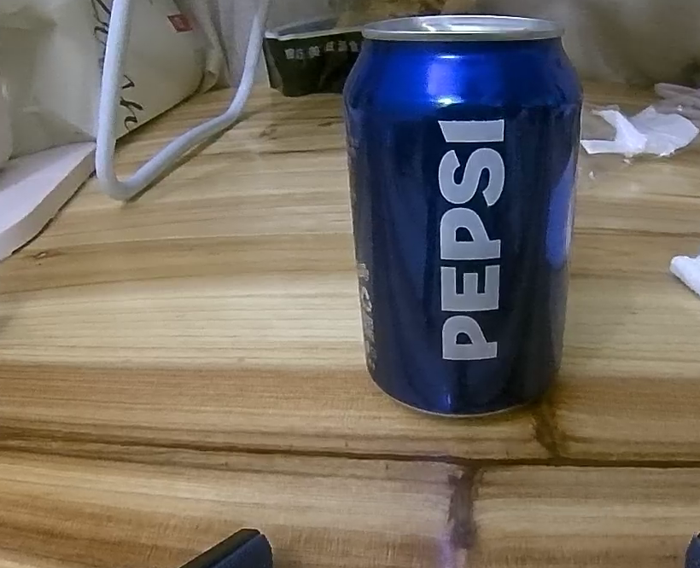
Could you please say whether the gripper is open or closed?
The gripper is open.

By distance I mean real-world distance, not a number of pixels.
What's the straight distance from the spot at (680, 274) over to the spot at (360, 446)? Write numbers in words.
Six inches.

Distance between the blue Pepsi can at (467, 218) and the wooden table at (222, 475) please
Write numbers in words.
Four inches.

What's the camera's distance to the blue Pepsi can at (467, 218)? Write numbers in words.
Six inches.

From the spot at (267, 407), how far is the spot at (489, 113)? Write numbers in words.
Five inches.

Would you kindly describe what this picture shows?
A blue Pepsi can stands upright on a wooden surface, with white scraps, a pale cable or tube, a white bag and a dark package around it, and dark gripper tips at the bottom edge.

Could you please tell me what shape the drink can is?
The drink can is cylindrical.

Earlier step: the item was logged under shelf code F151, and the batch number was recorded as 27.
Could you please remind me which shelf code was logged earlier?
Shelf code F151.

